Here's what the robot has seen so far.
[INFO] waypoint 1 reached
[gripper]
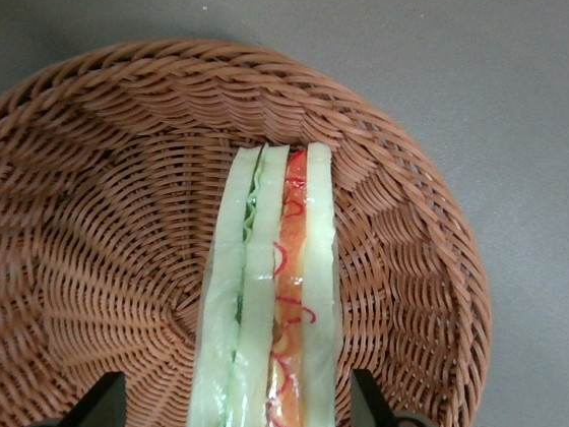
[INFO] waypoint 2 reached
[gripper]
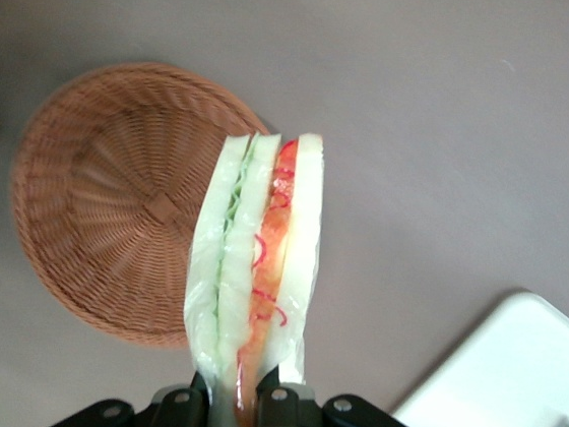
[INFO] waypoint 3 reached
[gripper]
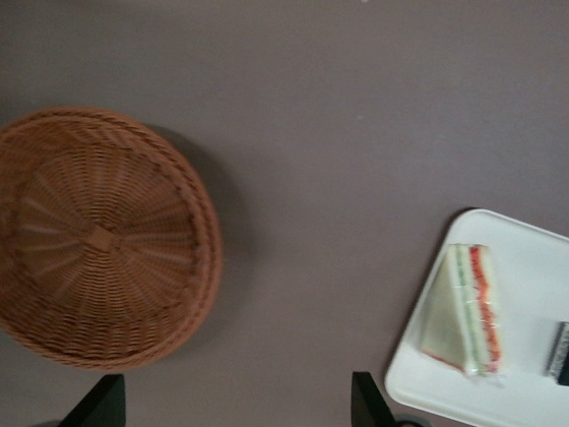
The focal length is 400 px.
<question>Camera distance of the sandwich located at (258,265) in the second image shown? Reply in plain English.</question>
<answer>0.144 m or so.</answer>
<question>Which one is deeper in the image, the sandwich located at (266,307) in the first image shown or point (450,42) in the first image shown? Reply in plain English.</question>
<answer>It would be point (450,42) in the first image shown.</answer>
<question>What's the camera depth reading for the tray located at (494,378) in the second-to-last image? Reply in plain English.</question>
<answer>The tray located at (494,378) in the second-to-last image sits about 0.475 m away.</answer>
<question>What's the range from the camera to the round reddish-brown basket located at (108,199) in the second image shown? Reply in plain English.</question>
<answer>Estimated at 0.441 m.</answer>
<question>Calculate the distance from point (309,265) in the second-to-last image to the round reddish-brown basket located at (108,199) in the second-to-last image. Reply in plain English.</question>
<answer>Around 0.357 m, point to point.</answer>
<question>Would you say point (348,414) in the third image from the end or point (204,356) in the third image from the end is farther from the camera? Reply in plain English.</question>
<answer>That would be point (348,414) in the third image from the end.</answer>
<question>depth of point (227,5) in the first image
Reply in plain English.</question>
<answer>Somewhere near 0.215 m.</answer>
